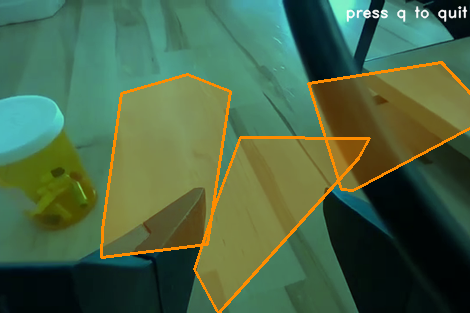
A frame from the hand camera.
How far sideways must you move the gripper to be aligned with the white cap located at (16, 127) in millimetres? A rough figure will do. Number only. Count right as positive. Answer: -119
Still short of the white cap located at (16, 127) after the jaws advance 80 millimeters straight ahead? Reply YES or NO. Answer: NO
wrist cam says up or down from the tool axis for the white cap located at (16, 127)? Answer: up
